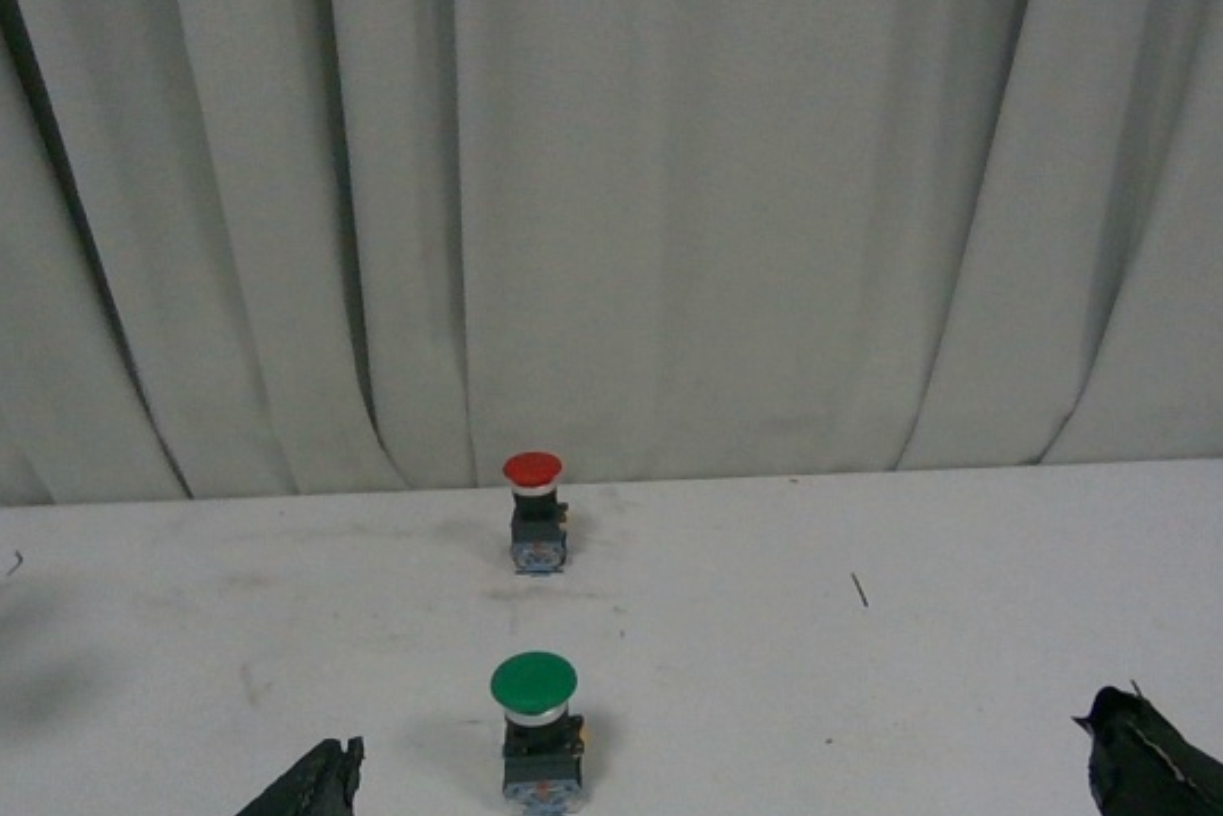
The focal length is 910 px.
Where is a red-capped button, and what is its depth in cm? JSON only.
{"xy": [530, 471], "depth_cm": 58.1}
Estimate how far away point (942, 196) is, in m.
0.59
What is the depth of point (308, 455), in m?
0.69
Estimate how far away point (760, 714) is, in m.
0.49
